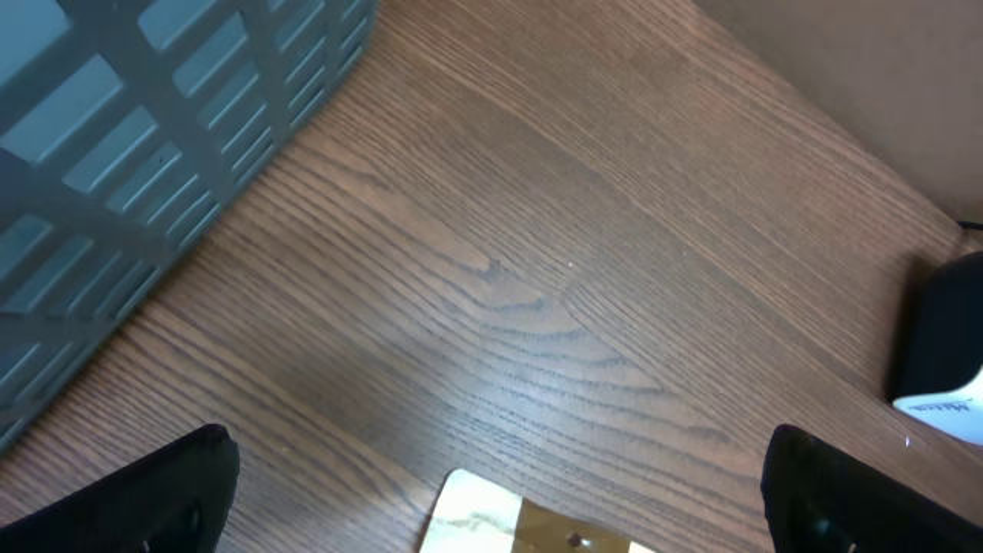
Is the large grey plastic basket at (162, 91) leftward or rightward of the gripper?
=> From what I can see, left.
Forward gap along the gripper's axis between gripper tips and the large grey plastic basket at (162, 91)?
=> Estimated 2.6 in.
